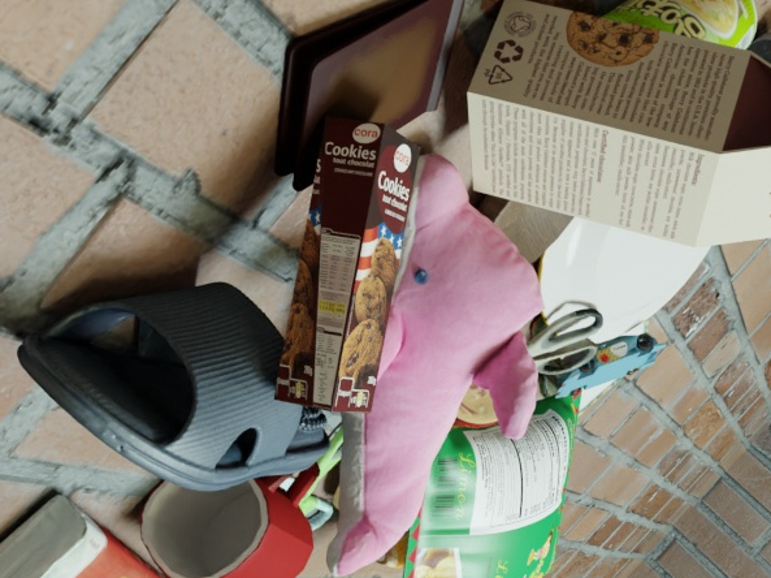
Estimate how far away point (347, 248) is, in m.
0.587
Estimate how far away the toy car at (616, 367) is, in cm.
108.8
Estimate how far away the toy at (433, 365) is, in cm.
73.7
